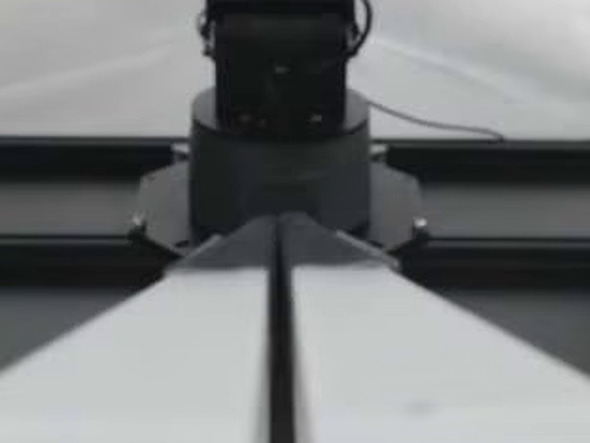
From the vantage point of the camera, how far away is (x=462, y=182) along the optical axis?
921 mm

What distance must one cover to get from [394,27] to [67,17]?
261 millimetres

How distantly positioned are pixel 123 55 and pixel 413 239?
11.94 inches

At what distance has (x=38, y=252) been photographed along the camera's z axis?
80.1 centimetres

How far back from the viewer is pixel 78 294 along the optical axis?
0.772 m

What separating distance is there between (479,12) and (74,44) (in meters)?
0.325

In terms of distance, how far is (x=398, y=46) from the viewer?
3.191 feet

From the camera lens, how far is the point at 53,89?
984mm

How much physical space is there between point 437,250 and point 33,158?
34.0 cm

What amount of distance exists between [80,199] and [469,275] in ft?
0.977

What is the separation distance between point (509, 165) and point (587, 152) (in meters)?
0.061

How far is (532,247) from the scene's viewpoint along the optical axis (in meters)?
0.797

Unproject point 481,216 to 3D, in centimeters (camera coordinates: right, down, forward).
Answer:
(13.4, -0.3, 87.0)

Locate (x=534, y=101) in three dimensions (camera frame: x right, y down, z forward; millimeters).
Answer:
(197, -99, 992)

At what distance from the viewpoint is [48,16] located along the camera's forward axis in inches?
37.66

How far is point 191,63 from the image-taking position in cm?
97.3

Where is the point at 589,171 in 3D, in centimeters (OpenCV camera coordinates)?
(22.9, -3.9, 93.8)

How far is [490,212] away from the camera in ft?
2.875
